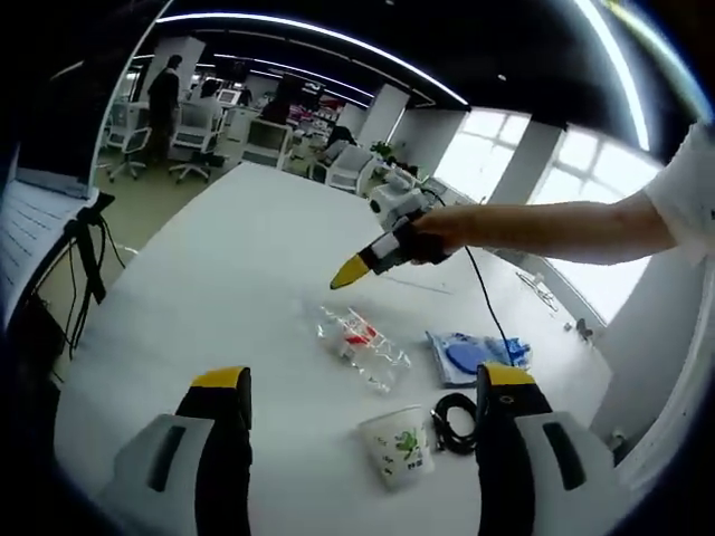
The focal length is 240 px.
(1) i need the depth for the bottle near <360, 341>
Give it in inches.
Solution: 11.2 inches
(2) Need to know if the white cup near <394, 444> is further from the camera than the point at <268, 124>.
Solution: No
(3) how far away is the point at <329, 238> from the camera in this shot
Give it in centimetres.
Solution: 59.0 centimetres
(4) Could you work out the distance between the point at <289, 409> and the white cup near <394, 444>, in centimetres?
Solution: 11.9 centimetres
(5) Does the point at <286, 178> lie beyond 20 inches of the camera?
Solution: Yes
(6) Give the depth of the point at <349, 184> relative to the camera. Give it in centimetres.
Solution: 257.7 centimetres
